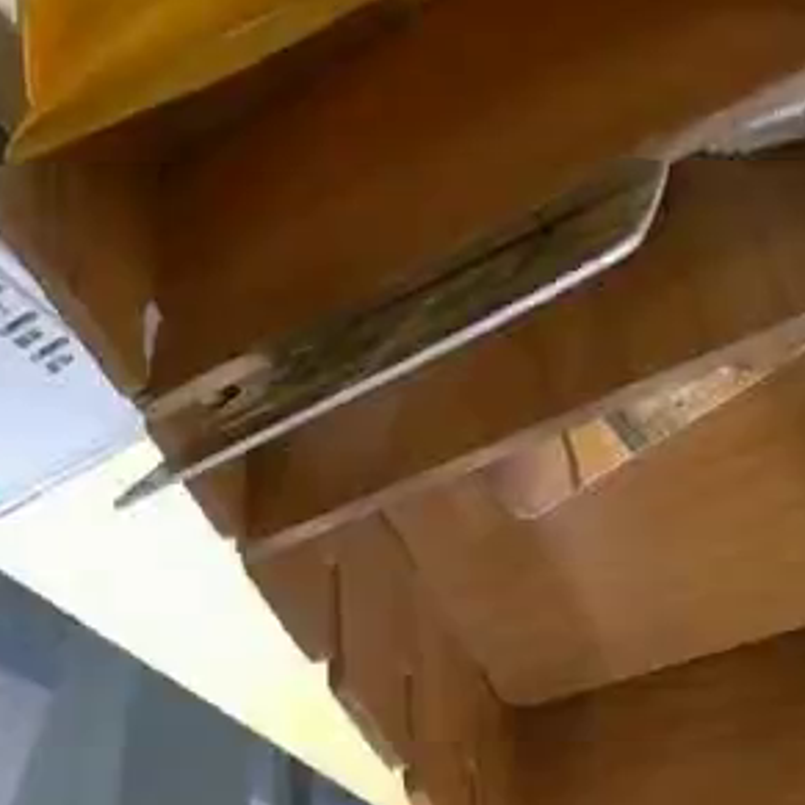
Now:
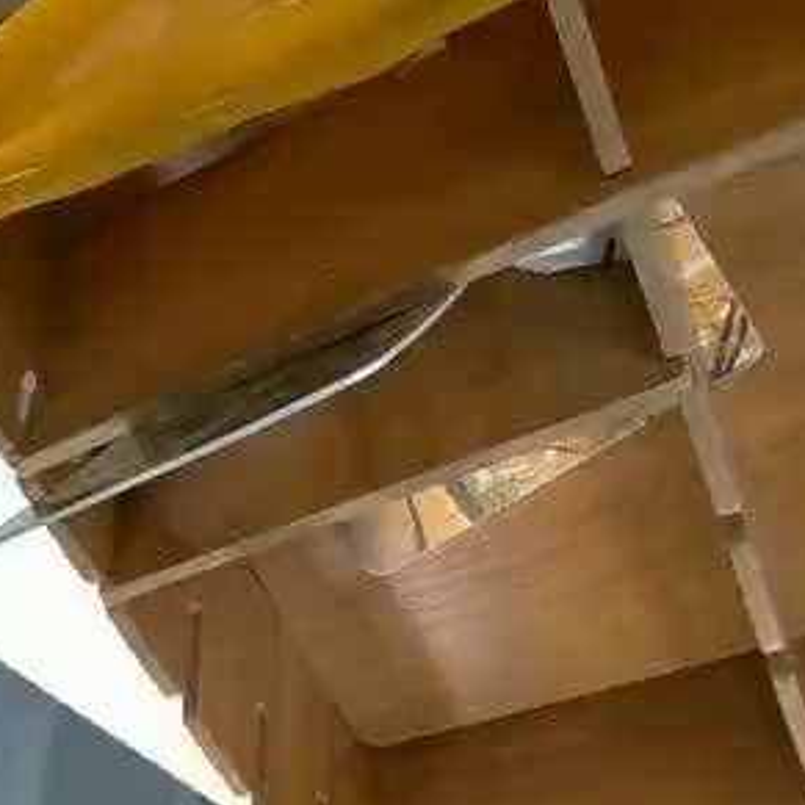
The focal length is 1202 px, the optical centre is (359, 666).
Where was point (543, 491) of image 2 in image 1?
[713, 415]
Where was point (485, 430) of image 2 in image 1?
[687, 339]
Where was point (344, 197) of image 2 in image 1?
[510, 76]
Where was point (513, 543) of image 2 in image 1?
[675, 476]
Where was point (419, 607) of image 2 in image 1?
[568, 552]
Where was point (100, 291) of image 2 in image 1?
[225, 208]
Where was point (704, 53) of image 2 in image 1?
out of view
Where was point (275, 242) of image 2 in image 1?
[430, 133]
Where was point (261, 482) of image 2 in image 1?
[418, 414]
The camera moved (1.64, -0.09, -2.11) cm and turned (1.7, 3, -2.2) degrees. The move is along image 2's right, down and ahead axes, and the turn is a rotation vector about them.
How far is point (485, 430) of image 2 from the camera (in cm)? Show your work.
Match in image 1: (687, 339)
Lens distortion: small
With the camera's turn undone = (687, 339) rotated by (-1.7, -3, 2.2) degrees = (629, 392)
Shift in x = 629 - 485 = 144 px
Pixels from centre = 629 - 359 = 270 px
Depth = (focal length * move right - pixels from centre * move ahead) / shift = (1202 * 1.64 - 270 * (-2.11)) / 144 = (1971.28 - (-569.7)) / 144 = 2540.98 / 144 = 17.6 cm
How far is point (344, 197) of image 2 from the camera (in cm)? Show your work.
Match in image 1: (510, 76)
Lens distortion: small
With the camera's turn undone = (510, 76) rotated by (-1.7, -3, 2.2) degrees = (466, 128)
Shift in x = 466 - 344 = 122 px
Pixels from centre = 466 - 359 = 107 px
Depth = (focal length * move right - pixels from centre * move ahead) / shift = (1202 * 1.64 - 107 * (-2.11)) / 122 = (1971.28 - (-225.77)) / 122 = 2197.05 / 122 = 18.0 cm
